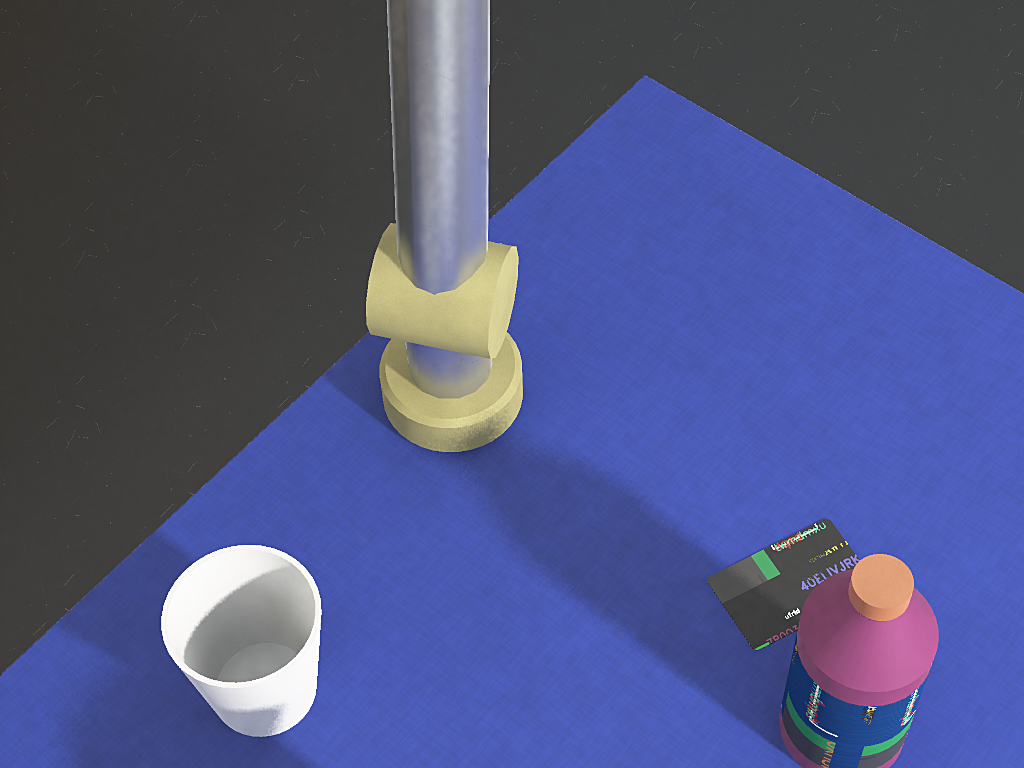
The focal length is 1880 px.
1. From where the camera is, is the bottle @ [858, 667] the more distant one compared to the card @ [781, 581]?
no
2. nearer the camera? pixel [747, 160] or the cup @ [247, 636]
the cup @ [247, 636]
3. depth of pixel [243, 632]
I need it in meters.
1.073 metres
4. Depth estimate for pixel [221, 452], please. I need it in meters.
2.156 metres
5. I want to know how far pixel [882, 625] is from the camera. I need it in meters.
0.920 metres
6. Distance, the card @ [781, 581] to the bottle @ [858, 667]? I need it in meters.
0.173 metres
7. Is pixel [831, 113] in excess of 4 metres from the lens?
no
